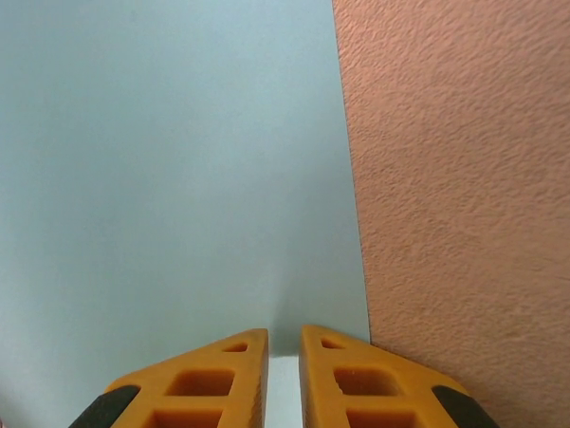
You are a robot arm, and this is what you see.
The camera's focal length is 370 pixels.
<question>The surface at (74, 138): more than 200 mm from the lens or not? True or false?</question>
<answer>false</answer>
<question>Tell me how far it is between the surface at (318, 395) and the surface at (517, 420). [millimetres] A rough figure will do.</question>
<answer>approx. 35 mm</answer>
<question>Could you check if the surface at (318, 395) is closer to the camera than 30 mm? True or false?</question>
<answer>false</answer>
